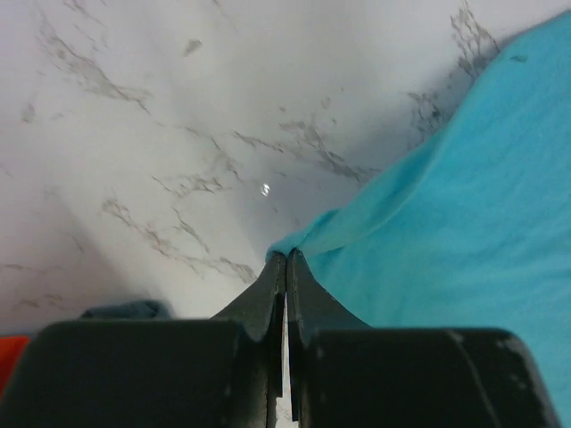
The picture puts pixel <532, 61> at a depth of twenty centimetres.
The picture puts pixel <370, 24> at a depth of nineteen centimetres.
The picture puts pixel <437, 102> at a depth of twenty centimetres.
